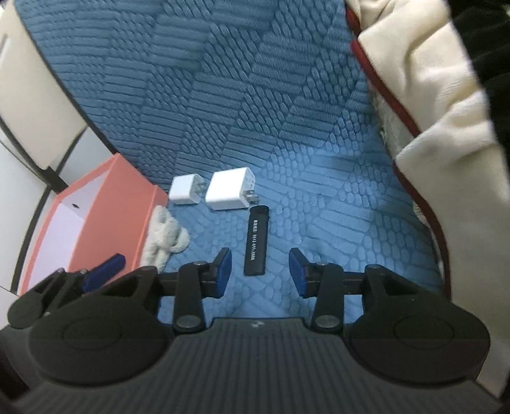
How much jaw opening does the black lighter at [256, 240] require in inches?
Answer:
1.0 inches
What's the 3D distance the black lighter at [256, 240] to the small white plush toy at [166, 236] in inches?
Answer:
4.6 inches
